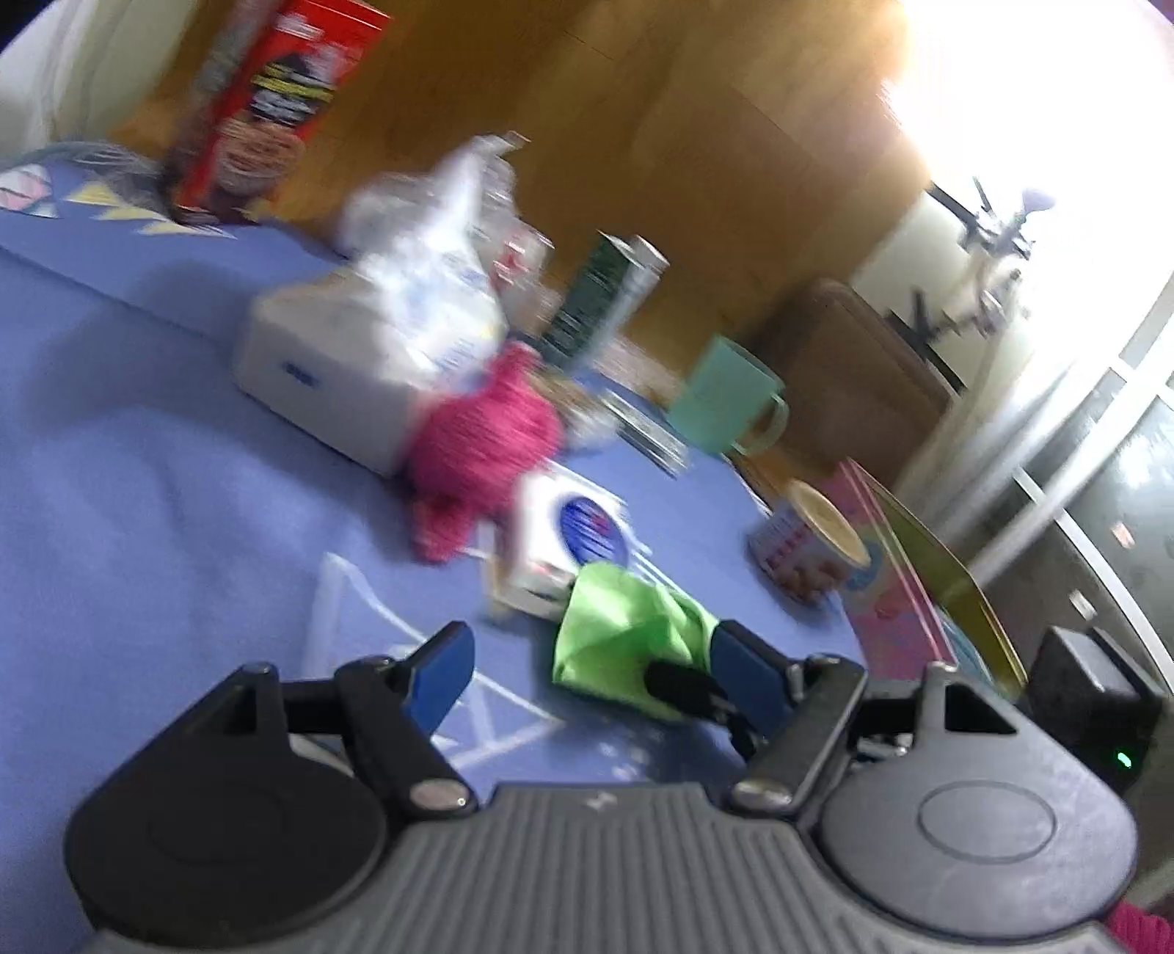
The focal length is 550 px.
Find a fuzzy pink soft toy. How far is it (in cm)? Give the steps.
Location: (478, 442)
Edges: (436, 406), (512, 491)
Size in pixels = √((512 - 436)² + (491 - 406)²) = 114 px
Physical size ≈ 4.6 cm
Depth = focal length × physical size / size in pixels = 550 × 4.6 / 114 = 22.2 cm
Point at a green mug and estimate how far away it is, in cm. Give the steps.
Location: (731, 385)
Edges: (688, 379), (780, 433)
Size in pixels = √((780 - 688)² + (433 - 379)²) = 107 px
Physical size ≈ 10.6 cm
Depth = focal length × physical size / size in pixels = 550 × 10.6 / 107 = 54.5 cm
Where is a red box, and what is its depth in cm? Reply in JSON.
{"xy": [218, 147], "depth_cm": 23.5}
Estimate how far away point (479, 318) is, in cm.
28.2
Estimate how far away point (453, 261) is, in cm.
25.8
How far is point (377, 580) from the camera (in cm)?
18.1
